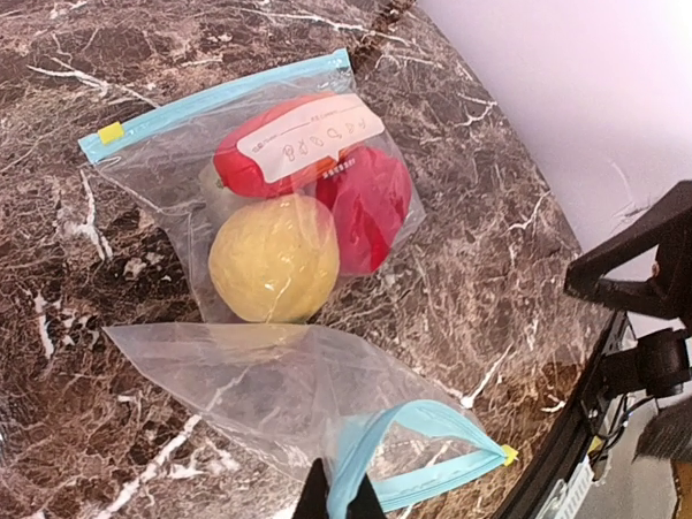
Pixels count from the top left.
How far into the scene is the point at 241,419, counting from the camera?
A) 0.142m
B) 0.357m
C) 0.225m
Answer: C) 0.225m
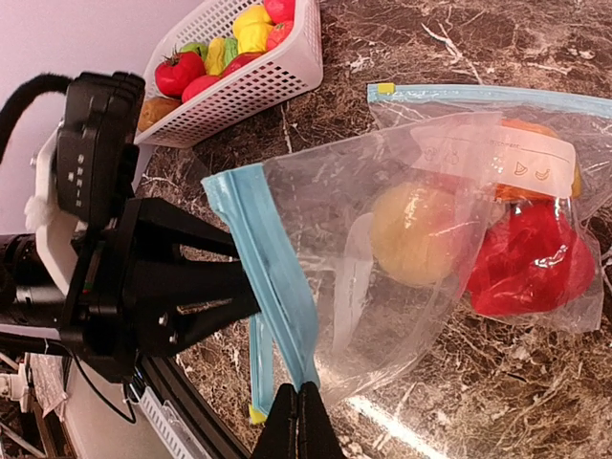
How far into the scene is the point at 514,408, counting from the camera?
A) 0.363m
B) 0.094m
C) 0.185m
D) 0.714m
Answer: C) 0.185m
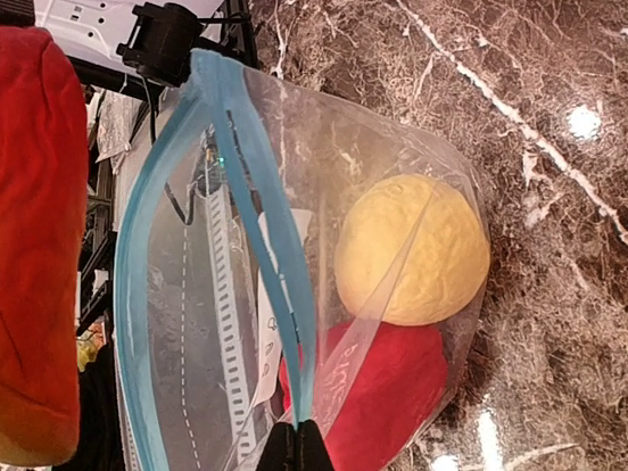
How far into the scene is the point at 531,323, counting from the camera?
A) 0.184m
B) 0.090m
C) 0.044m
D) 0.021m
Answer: A) 0.184m
